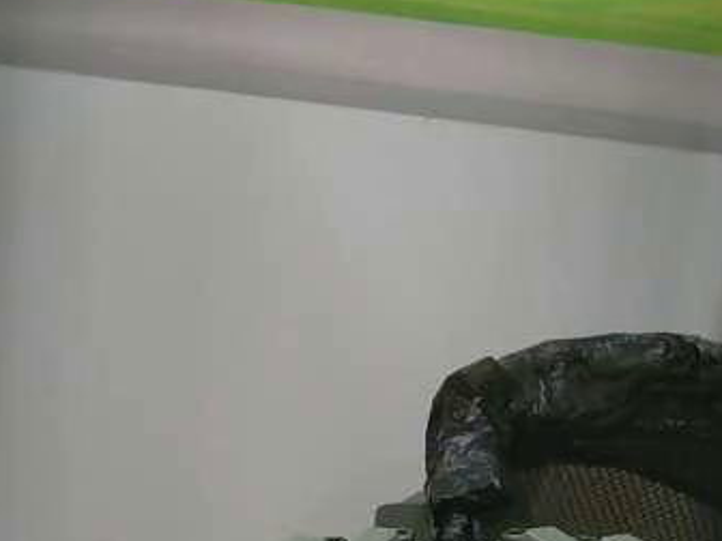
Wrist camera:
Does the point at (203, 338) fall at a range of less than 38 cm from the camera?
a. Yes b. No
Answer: b.
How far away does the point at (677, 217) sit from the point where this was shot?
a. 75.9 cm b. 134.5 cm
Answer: a.
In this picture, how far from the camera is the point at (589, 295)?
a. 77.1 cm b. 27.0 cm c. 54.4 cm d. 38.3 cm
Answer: a.
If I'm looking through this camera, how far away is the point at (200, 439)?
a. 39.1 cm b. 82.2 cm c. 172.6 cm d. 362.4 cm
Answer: b.
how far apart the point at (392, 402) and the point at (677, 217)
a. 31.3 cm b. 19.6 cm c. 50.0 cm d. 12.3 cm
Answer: a.
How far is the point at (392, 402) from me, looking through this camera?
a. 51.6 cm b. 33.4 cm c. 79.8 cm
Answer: c.
